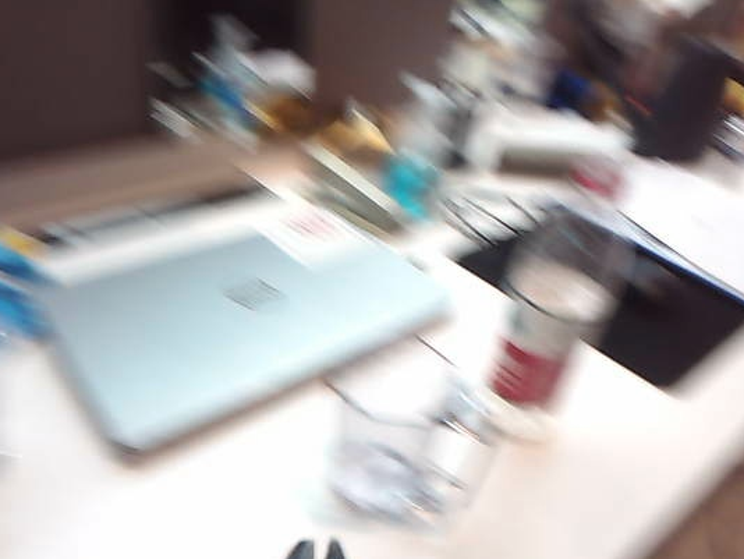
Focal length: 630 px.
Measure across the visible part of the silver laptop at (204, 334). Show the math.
Real size ≈ 32.9 cm
Endpoints: (71, 378), (413, 267)
Size in pixels = √((413 - 71)² + (378 - 267)²) = 360 px
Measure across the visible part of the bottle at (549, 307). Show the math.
Real size ≈ 19.9 cm
Endpoints: (493, 414), (619, 178)
Size in pixels = √((619 - 493)² + (414 - 178)²) = 268 px
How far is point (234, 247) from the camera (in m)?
0.651
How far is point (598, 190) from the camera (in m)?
0.395
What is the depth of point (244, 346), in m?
0.524
